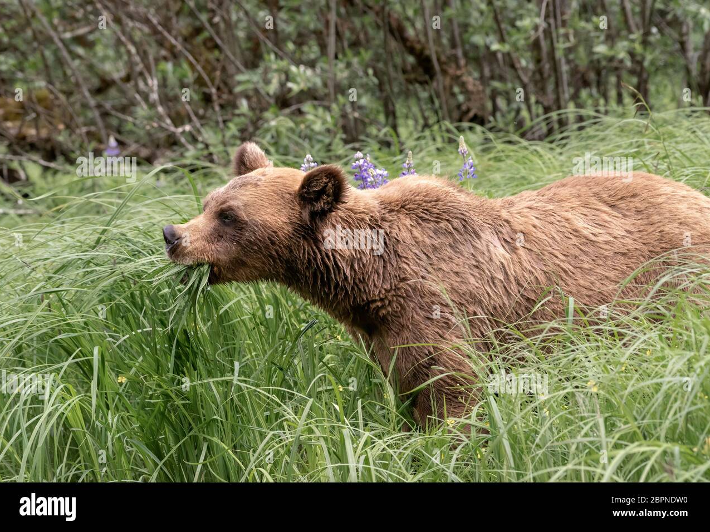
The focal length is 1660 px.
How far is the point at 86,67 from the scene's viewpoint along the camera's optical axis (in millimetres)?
21716

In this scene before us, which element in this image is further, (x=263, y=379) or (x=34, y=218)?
(x=34, y=218)

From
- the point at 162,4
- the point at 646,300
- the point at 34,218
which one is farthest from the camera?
the point at 162,4

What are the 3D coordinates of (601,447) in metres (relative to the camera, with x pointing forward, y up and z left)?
(6.00, -0.66, -0.89)

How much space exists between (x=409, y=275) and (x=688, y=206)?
1.66 meters

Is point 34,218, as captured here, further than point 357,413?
Yes

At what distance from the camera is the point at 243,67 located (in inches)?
691

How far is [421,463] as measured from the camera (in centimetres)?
723

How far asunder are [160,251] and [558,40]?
27.6 feet

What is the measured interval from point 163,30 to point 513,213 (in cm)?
881

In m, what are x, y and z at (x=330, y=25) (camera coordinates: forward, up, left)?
(16.06, 2.32, 0.24)

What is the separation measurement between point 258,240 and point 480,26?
27.5 feet

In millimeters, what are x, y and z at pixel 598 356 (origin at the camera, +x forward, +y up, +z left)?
(7052, -386, -1034)

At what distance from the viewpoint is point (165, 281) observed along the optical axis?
8.61m

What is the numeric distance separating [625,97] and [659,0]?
154 cm

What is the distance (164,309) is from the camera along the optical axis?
337 inches

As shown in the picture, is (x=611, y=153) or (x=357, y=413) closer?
(x=357, y=413)

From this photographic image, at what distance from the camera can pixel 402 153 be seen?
613 inches

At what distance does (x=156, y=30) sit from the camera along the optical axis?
17.9 m

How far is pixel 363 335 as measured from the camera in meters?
8.66

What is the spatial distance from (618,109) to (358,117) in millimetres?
2971

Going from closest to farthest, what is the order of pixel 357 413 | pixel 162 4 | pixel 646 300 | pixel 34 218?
pixel 646 300, pixel 357 413, pixel 34 218, pixel 162 4

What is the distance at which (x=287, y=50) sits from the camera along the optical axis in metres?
17.7
